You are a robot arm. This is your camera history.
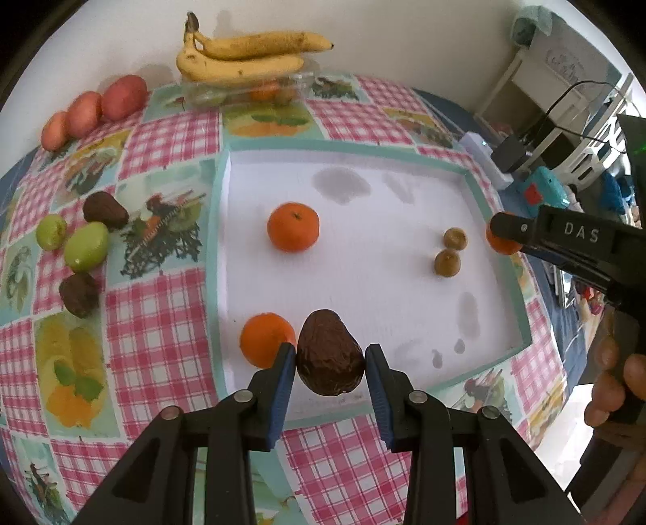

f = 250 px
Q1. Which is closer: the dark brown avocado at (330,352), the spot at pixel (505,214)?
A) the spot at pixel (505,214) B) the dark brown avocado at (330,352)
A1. B

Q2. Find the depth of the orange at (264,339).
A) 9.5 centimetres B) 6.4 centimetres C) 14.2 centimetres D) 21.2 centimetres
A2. C

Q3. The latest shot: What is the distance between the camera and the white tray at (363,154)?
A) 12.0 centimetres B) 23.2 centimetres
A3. B

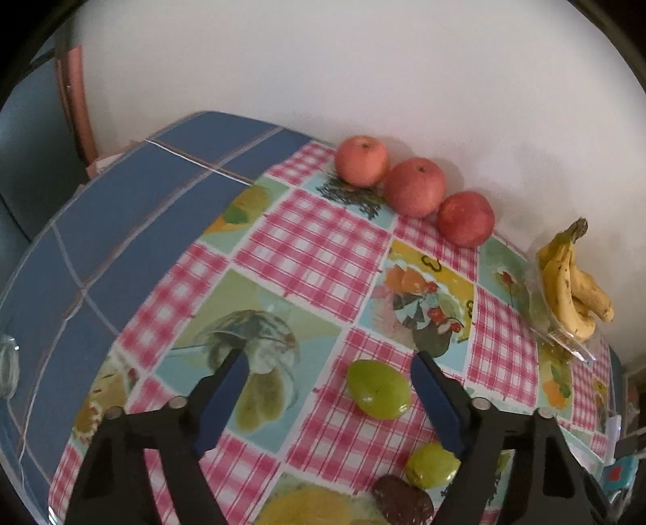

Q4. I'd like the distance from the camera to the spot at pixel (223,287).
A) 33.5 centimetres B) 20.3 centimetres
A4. B

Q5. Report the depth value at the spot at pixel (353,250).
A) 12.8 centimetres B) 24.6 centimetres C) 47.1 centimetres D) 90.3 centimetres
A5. B

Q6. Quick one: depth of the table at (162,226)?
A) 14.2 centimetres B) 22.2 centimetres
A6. B

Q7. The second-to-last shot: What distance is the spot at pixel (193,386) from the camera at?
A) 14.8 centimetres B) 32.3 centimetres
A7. A

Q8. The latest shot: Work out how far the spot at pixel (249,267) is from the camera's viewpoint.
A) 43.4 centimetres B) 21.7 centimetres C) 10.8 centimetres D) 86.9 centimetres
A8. B

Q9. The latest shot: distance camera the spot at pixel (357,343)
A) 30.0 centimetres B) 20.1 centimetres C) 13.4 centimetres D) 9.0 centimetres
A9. B

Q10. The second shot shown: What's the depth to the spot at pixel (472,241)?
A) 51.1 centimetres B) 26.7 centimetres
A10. B

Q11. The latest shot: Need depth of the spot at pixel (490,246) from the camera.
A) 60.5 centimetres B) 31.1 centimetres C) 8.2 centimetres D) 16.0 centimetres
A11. B

